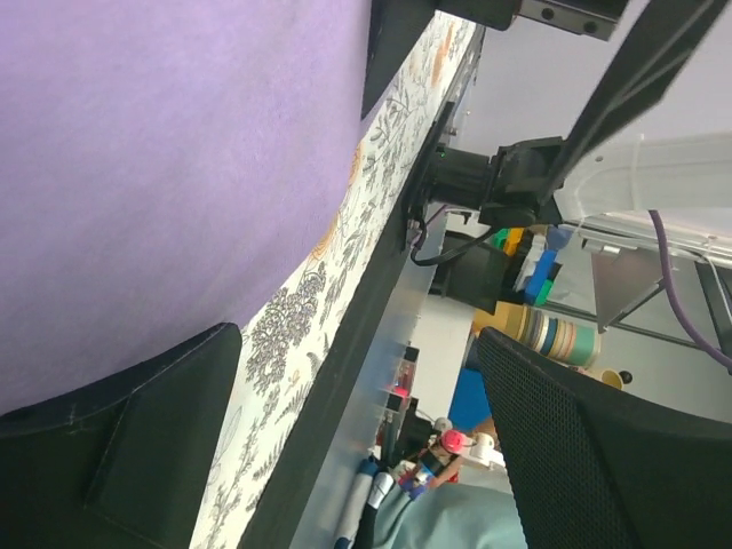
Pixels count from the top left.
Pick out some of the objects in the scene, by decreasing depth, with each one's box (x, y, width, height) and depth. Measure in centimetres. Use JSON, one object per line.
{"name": "tape roll", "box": [523, 308, 15, 40], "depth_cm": 275.3}
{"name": "gray-green fabric", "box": [374, 484, 153, 65], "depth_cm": 101.7}

